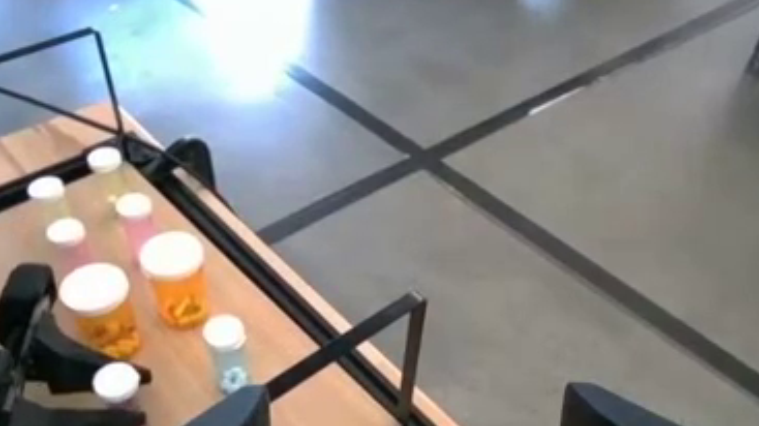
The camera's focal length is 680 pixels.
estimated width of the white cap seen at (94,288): 4.7 centimeters
